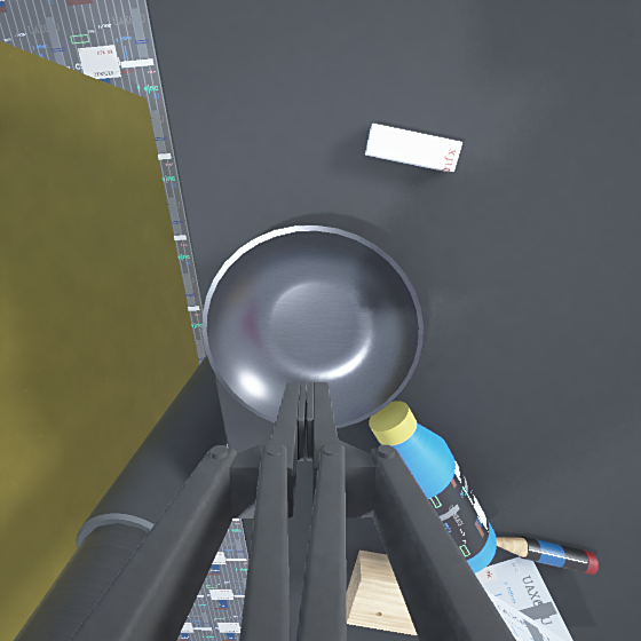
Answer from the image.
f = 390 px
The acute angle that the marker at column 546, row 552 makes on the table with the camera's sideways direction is 14°.
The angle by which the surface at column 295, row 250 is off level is 39°.
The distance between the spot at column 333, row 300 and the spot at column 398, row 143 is 10.3 centimeters.
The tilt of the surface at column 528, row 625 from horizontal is 49°.
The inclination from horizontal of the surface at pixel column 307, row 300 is 0°.
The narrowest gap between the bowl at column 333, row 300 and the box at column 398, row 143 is 4.5 centimeters.
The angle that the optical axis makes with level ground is 69°.
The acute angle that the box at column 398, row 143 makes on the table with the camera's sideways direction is 11°.
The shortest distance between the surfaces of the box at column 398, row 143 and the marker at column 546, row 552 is 29.5 centimeters.
